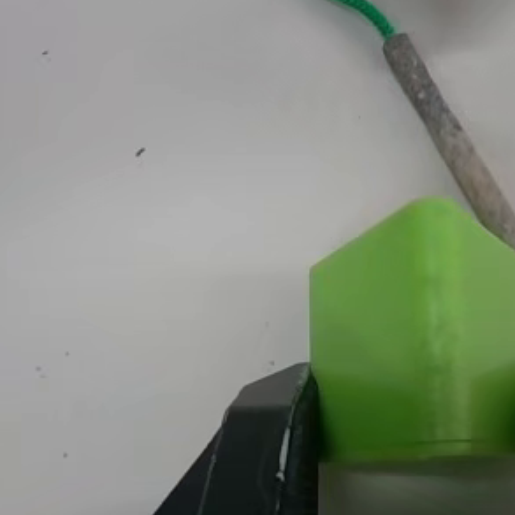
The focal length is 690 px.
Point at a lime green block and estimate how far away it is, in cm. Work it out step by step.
Position in the image: (422, 331)
Edge pixels: (413, 203), (428, 456)
Apparent size = sqrt((428 - 413)^2 + (456 - 203)^2) = 253 px
Actual size: about 2.9 cm
Distance = focal length * actual size / apparent size = 690 * 2.9 / 253 = 7.9 cm
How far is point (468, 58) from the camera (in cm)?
12.1
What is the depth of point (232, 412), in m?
0.079
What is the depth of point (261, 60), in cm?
12.4
